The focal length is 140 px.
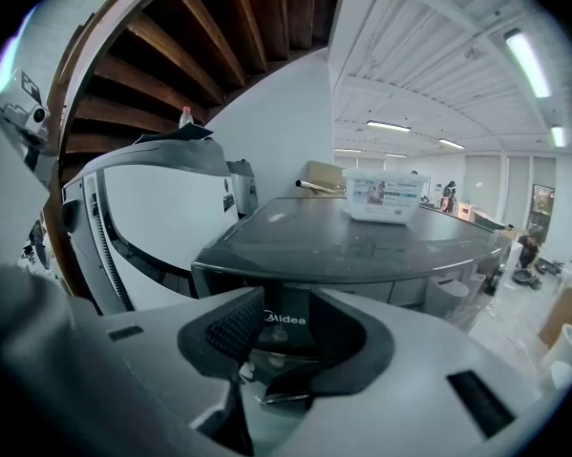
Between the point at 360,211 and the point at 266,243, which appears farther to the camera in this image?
the point at 360,211

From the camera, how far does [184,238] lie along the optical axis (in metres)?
0.329

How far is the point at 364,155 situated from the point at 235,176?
19.224 ft

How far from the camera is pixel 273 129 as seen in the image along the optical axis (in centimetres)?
130.0

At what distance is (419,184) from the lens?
7.73 inches

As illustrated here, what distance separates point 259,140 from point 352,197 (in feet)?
4.735

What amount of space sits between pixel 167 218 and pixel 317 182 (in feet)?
4.029

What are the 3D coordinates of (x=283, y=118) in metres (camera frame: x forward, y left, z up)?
(1.259, 0.035, 1.138)

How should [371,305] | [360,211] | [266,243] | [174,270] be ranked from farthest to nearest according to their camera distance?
[174,270] > [360,211] > [266,243] > [371,305]

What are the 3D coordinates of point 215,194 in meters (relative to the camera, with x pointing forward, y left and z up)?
(0.416, 0.221, 0.106)

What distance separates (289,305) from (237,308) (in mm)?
72

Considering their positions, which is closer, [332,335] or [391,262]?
[332,335]

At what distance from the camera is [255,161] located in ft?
4.663

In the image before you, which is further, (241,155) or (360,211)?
(241,155)

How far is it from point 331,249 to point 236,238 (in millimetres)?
131

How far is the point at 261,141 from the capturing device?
1345 millimetres

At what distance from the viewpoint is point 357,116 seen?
9.114ft

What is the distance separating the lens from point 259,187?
1.522m

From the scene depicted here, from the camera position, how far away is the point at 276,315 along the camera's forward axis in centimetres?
13.4

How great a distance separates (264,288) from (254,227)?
13.6 centimetres

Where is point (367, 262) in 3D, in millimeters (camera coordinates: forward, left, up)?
(132, -82, -36)

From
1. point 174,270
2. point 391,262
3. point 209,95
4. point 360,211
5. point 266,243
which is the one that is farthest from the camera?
point 209,95

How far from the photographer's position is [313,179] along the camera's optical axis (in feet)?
4.305
